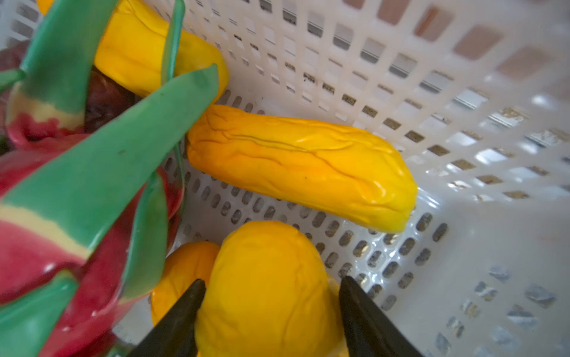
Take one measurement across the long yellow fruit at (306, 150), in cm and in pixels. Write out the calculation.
Real size ≈ 3.9 cm
Edge pixels: (291, 201), (316, 120)
Size in pixels = √((316 - 291)² + (201 - 120)²) = 85 px
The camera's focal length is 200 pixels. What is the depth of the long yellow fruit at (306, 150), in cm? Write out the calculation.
Depth = focal length · real size / size in pixels = 200 · 3.9 / 85 = 9.2 cm
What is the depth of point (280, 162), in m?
0.09
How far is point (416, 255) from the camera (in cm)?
11.5
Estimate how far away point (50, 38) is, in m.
0.09
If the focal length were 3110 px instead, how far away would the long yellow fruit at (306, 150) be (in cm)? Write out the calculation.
Depth = focal length · real size / size in pixels = 3110 · 3.9 / 85 = 142.7 cm
